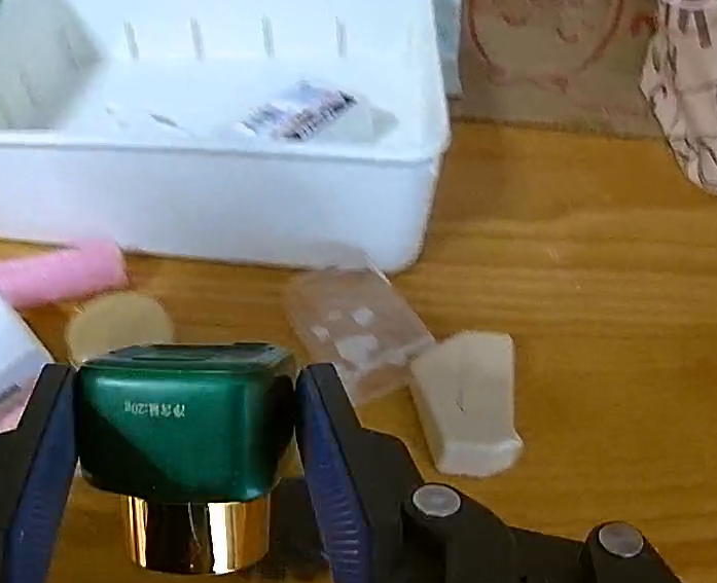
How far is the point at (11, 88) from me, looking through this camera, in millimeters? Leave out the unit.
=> 400
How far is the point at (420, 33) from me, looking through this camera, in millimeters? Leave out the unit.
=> 384
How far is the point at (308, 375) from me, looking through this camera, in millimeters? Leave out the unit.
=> 113
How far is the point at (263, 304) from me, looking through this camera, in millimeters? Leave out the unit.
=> 319
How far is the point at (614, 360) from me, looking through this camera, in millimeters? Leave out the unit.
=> 301
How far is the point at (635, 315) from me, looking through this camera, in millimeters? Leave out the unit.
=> 320
